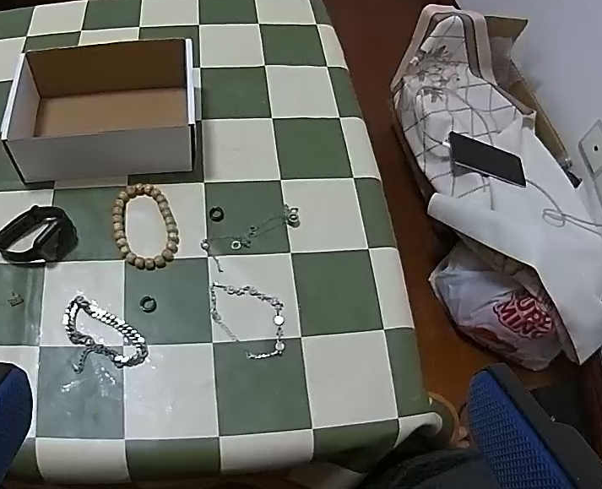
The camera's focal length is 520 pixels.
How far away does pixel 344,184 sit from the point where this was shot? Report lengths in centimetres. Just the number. 52.1
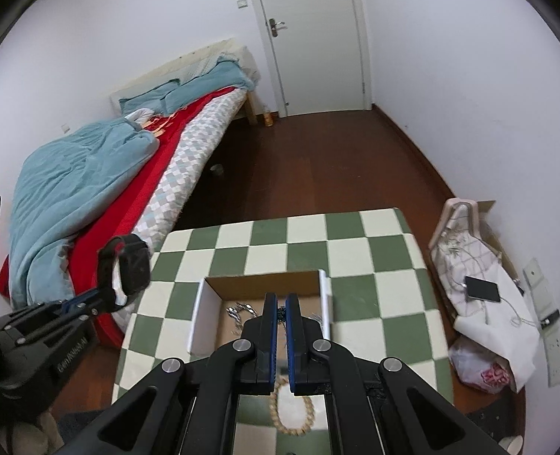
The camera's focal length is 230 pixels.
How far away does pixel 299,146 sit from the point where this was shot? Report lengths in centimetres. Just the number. 160.0
